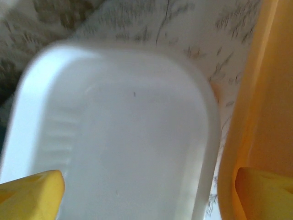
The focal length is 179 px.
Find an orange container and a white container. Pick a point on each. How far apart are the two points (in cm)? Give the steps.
Orange container: at (261, 115), depth ≈ 13.1 cm
White container: at (137, 129), depth ≈ 17.2 cm
Offset in the image plane ≈ 9.5 cm
Depth offset = 17.2 − 13.1 = 4.1 cm
Straight-line distance = √(offset in the image plane² + depth offset²) = √(9.5² + 4.1²) = 10.3 cm
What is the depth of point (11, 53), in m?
0.23
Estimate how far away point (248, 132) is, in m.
0.13
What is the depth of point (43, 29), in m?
0.22
